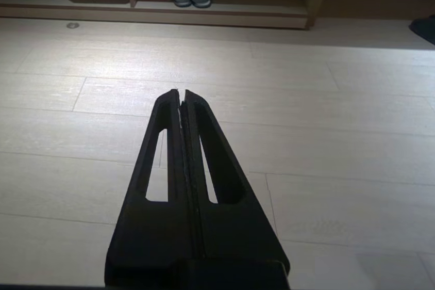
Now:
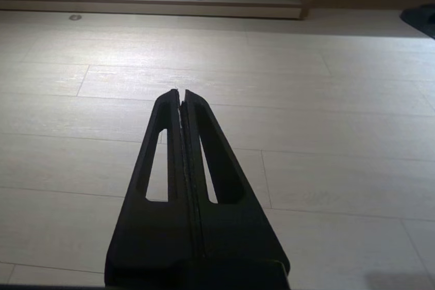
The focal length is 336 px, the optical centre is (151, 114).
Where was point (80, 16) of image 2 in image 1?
[77, 24]
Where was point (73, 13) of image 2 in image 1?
[71, 20]
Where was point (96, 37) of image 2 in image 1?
[94, 47]
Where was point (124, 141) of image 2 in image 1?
[121, 162]
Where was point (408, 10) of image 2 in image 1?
[418, 20]
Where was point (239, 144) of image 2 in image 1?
[244, 166]
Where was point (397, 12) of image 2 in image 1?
[407, 22]
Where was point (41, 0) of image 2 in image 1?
[37, 7]
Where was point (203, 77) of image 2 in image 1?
[205, 91]
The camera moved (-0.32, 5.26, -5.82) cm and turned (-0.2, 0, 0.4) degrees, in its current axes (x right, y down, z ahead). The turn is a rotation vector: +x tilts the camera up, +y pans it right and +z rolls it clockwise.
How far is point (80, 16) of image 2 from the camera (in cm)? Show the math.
In image 1: (77, 24)
Lens distortion: small
Without the rotation = (77, 24) rotated by (0.2, 0, -0.4) degrees = (76, 23)
Parallax in y = 23 − 16 = 7 px, too small to triangulate
Estimated depth ≈ 164.2 cm
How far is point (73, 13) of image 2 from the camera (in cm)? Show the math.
In image 1: (71, 20)
Lens distortion: small
Without the rotation = (71, 20) rotated by (0.2, 0, -0.4) degrees = (70, 19)
Parallax in y = 19 − 13 = 6 px, too small to triangulate
Estimated depth ≈ 166.9 cm
